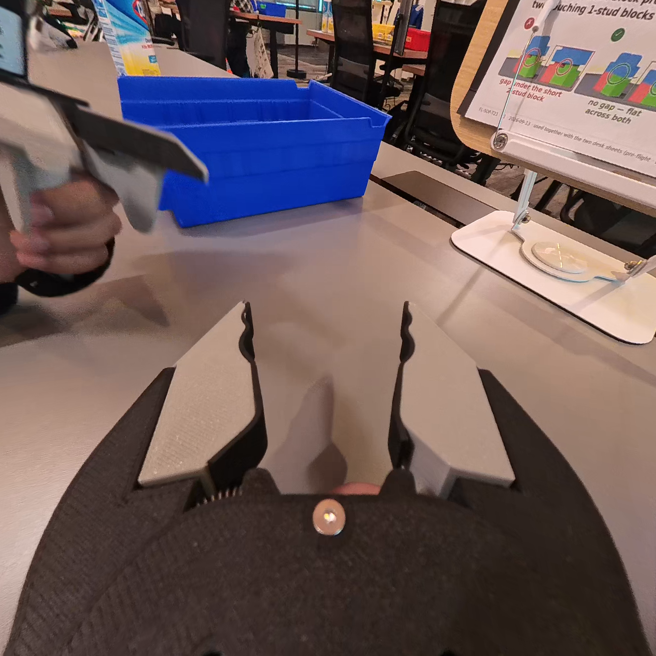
Has the instruction board located at x=568, y=71 got more than 20in of space between it and the camera?

No

Has the grey table located at x=319, y=255 got more than 7in of space between it and the camera?

Yes

Has the blue bin located at x=270, y=170 got more than 5in of space between it and the camera?

Yes

Has the surface at x=300, y=9 got more than 120in of space between it and the camera?

Yes

Has the surface at x=159, y=46 got more than 21in of space between it and the camera?

Yes

